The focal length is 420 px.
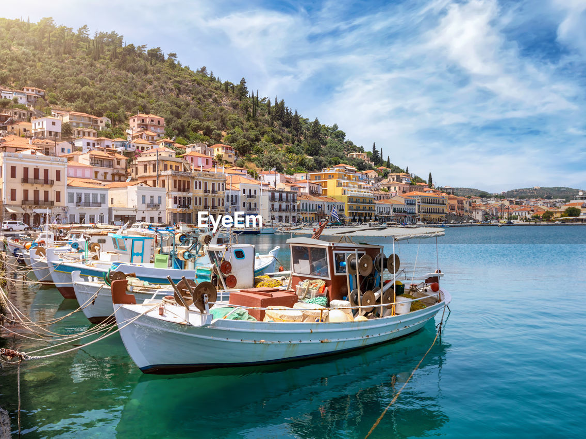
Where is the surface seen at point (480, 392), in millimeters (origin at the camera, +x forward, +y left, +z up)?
(9864, -4320, -4006)

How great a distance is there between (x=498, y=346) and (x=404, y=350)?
302 centimetres

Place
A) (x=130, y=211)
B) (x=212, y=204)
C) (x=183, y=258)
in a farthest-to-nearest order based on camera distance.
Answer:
(x=212, y=204) → (x=130, y=211) → (x=183, y=258)

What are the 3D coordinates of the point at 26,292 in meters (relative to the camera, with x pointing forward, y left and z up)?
(21.36, 13.76, -3.77)

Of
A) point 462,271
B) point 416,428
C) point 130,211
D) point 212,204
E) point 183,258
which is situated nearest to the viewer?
point 416,428

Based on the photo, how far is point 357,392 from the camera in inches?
381

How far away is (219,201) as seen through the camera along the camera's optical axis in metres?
71.1

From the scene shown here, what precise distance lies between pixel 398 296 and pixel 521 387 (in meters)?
4.47

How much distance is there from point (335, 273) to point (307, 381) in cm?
305

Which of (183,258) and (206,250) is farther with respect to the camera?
(183,258)

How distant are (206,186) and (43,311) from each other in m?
53.2

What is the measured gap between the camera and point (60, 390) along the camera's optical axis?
29.7 feet

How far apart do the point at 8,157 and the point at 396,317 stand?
4904 cm

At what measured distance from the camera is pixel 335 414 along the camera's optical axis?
28.1ft

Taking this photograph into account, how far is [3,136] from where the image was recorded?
2820 inches

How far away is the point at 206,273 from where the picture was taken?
547 inches

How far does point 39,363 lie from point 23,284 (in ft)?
51.2

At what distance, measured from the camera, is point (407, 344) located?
1355 centimetres

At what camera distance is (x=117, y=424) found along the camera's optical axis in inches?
308

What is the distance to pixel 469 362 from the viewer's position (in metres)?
11.9

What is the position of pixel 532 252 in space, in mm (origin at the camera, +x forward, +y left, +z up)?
(45381, -25303, -3546)

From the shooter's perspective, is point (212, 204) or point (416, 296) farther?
point (212, 204)
